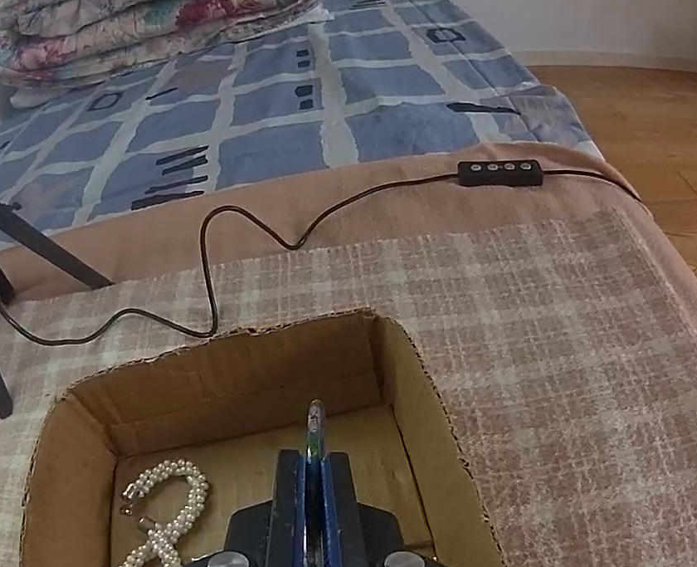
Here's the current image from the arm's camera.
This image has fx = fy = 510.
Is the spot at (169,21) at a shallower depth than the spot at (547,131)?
no
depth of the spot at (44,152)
67.2 cm
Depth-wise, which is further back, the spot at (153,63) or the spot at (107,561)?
the spot at (153,63)
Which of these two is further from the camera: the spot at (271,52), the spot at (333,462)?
the spot at (271,52)
